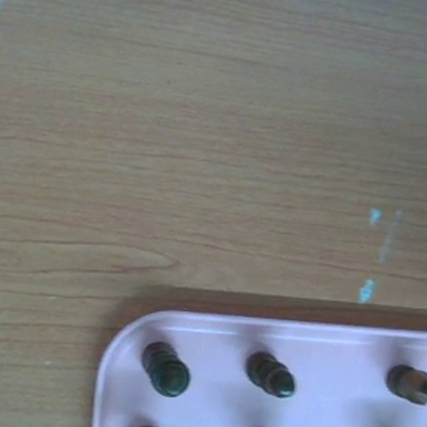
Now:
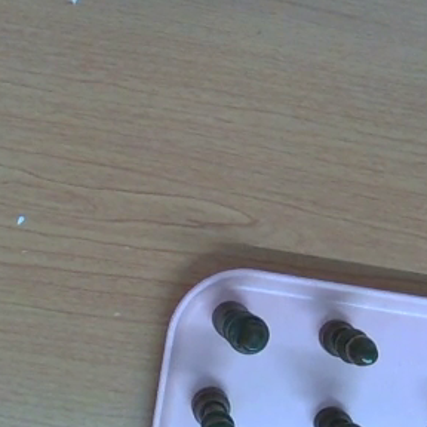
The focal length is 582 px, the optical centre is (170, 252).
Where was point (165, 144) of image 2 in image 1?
[84, 194]
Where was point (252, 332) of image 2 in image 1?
[172, 376]
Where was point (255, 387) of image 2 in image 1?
[187, 423]
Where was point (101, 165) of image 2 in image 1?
[23, 218]
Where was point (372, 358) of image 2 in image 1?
[290, 390]
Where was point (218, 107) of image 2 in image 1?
[134, 156]
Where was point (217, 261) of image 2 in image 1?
[141, 304]
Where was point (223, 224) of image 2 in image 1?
[145, 268]
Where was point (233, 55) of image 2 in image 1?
[145, 105]
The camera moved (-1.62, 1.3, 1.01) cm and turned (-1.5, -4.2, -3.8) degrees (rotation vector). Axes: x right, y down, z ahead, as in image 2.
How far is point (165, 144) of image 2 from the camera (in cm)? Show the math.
In image 1: (84, 194)
Lens distortion: small
Corrected for the turn = (84, 194) rotated by (1.5, 4.2, 3.8) degrees = (131, 175)
Disparity in x = 131 - 165 = -34 px
Pixels from centre = 131 - 170 = -39 px
Depth = (focal length * move right - pixels from centre * move ahead) / disparity = (582 * (-1.62) - (-39) * 1.01) / (-34) = (-942.84 - (-39.39)) / (-34) = -903.45 / (-34) = 26.6 cm
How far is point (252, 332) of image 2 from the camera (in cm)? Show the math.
In image 1: (172, 376)
Lens distortion: small
Corrected for the turn = (172, 376) rotated by (1.5, 4.2, 3.8) degrees = (207, 362)
Disparity in x = 207 - 252 = -45 px
Pixels from centre = 207 - 170 = 37 px
Depth = (focal length * move right - pixels from centre * move ahead) / disparity = (582 * (-1.62) - 37 * 1.01) / (-45) = (-942.84 - 37.37) / (-45) = -980.21 / (-45) = 21.8 cm
